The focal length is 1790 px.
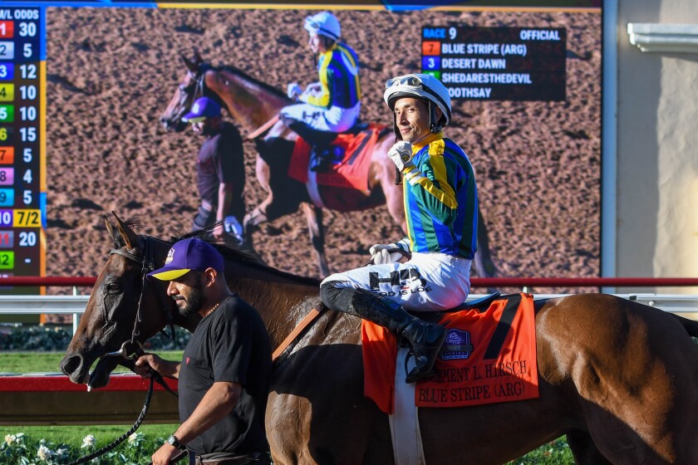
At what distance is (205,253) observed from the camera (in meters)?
7.28

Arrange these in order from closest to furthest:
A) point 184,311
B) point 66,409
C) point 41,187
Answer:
point 184,311
point 66,409
point 41,187

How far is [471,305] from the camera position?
7.97 m

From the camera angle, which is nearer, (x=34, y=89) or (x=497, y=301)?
(x=497, y=301)

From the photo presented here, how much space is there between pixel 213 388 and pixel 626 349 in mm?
1755

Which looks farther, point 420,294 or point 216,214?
point 216,214

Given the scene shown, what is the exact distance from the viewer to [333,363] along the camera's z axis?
7730 millimetres

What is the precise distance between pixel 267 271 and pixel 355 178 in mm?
14012

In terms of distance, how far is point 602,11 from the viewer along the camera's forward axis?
936 inches

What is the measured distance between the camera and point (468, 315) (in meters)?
7.77

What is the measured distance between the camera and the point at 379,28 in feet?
76.4

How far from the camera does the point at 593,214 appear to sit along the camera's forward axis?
23469 millimetres

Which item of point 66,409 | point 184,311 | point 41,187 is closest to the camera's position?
point 184,311

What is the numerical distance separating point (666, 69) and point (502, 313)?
16955 mm

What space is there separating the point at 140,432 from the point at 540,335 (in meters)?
6.11

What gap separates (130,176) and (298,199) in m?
2.16

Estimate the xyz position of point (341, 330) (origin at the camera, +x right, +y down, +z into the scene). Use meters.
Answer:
(-0.03, 0.44, 7.98)

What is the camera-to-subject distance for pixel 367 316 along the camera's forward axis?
753 centimetres

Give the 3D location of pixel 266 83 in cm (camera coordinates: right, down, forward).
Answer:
(-107, -192, 2308)

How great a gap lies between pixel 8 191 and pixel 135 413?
36.7 ft

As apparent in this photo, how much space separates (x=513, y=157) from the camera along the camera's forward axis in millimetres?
23469

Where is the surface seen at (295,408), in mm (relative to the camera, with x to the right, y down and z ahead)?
(-225, 742, 7523)
